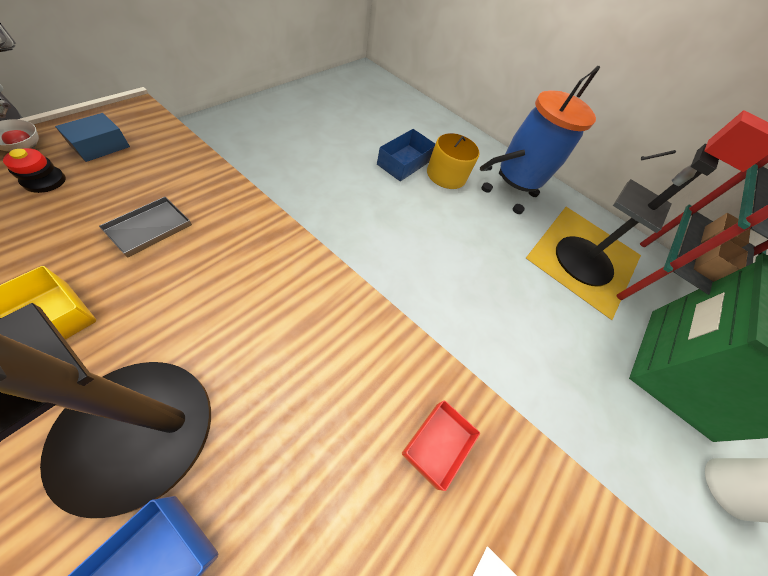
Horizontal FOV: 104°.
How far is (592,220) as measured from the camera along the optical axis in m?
2.98

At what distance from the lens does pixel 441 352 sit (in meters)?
1.01

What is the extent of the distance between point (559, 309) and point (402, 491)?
2060 millimetres

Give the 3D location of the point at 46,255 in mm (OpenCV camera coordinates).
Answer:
(-1044, -101, 940)

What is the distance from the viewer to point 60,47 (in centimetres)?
191.6

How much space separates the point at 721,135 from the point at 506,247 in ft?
4.32

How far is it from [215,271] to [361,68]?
3.77 m

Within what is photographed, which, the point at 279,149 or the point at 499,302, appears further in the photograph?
the point at 279,149

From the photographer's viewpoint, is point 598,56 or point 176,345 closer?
point 176,345

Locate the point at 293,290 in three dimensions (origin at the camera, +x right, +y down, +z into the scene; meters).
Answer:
(-0.306, 0.008, 1.028)

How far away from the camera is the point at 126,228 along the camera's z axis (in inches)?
40.65

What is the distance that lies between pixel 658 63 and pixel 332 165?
104.00 inches

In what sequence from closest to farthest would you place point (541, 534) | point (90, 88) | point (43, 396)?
point (43, 396)
point (541, 534)
point (90, 88)

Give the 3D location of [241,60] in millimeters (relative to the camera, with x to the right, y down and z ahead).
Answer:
(-1301, -2077, 2775)

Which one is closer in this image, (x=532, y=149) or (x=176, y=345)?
(x=176, y=345)

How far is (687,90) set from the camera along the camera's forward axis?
2.28 metres

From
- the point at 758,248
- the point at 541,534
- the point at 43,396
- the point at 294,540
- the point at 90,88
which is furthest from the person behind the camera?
the point at 758,248

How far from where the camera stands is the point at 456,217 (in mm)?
2663

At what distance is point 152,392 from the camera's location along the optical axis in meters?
0.76

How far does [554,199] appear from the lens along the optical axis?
3.05 meters

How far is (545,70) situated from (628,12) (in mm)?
622

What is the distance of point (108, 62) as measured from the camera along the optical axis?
6.968ft

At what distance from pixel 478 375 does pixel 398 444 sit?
1.25 meters
